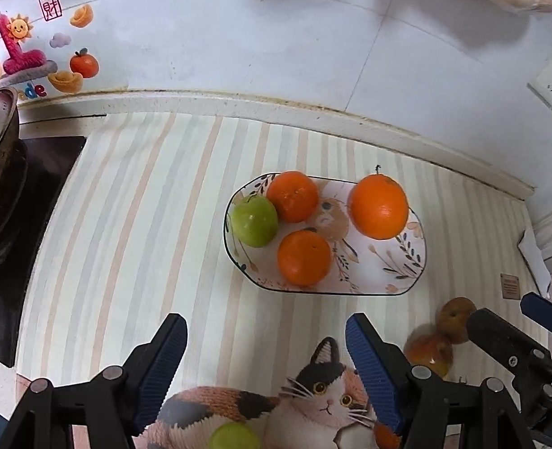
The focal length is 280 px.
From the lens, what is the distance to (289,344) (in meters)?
0.304

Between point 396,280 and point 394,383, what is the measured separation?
0.985 feet

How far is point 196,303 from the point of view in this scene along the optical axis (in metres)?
0.310

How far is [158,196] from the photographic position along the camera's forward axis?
0.362m

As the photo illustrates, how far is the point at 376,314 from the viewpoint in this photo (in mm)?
333

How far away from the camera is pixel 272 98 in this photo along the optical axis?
41.4 centimetres

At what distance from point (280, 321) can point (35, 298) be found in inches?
13.82

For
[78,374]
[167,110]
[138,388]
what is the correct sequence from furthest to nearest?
[167,110] > [78,374] > [138,388]

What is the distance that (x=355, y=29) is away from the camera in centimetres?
28.4

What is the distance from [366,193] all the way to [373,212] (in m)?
0.025

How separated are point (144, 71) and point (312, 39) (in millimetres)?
264

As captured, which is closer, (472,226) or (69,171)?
(69,171)

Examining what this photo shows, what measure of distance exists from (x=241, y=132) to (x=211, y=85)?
0.095m

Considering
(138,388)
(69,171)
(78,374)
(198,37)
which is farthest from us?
(69,171)

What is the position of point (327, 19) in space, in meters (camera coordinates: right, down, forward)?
(0.068, -0.263, 0.277)

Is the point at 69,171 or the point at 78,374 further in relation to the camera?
the point at 69,171

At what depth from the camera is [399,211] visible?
0.315m

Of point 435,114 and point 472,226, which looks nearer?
point 435,114

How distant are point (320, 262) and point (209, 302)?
0.138 meters

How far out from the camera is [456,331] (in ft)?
0.963

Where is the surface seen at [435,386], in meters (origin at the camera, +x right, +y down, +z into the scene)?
(0.050, 0.049, 0.064)

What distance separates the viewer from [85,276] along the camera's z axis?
300 mm

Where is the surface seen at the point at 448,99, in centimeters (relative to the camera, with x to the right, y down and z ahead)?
(28.0, -20.6, 35.0)
